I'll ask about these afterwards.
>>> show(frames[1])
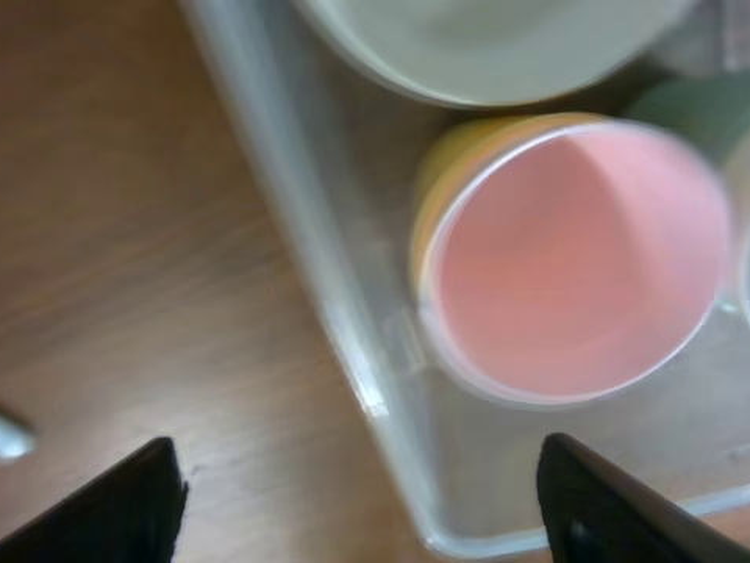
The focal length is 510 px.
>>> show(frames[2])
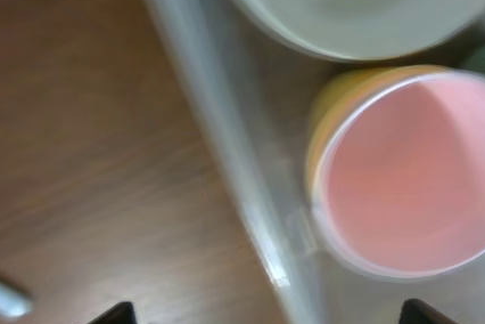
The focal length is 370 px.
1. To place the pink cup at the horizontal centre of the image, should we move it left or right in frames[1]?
left
